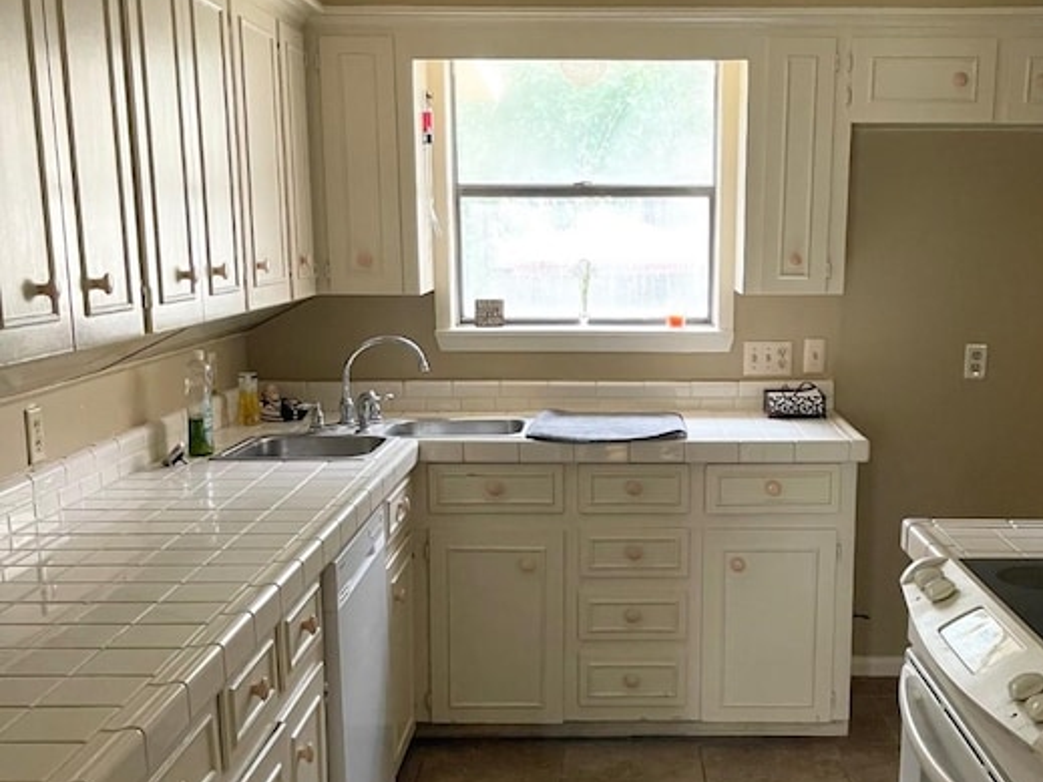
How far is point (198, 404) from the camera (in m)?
3.229
